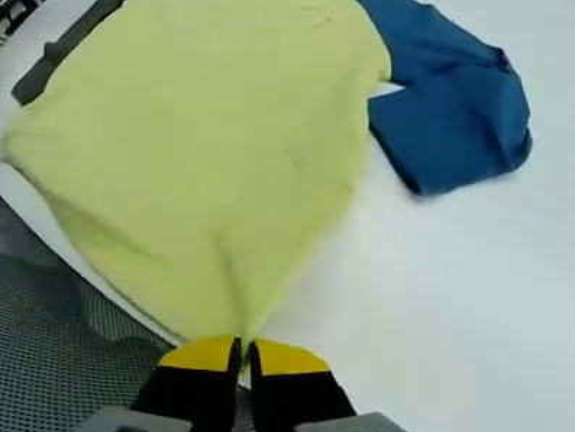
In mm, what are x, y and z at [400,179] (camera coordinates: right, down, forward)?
(78, -24, 200)

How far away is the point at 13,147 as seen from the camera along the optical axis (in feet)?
0.735

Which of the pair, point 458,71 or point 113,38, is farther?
point 113,38

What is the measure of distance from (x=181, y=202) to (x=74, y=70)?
229 mm

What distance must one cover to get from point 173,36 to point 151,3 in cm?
9.5

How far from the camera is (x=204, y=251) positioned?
0.187 metres

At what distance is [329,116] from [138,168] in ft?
0.487

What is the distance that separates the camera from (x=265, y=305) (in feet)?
0.572

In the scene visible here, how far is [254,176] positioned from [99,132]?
0.149m

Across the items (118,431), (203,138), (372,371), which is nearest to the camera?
(118,431)

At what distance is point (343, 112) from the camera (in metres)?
0.212

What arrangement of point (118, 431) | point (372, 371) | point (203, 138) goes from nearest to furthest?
1. point (118, 431)
2. point (372, 371)
3. point (203, 138)

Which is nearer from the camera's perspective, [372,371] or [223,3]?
[372,371]

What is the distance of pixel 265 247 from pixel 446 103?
181 millimetres

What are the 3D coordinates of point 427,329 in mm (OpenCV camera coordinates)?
(90, 71, 169)

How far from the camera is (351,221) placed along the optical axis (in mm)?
192

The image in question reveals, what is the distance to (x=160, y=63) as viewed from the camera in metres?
0.244

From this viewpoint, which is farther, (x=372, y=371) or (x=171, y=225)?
(x=171, y=225)

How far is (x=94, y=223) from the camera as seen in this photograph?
19.5cm

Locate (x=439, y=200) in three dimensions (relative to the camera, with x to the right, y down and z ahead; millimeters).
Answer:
(106, -9, 194)

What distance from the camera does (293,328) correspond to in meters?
0.174

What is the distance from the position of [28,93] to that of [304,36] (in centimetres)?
33.9

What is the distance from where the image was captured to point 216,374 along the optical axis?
80 millimetres
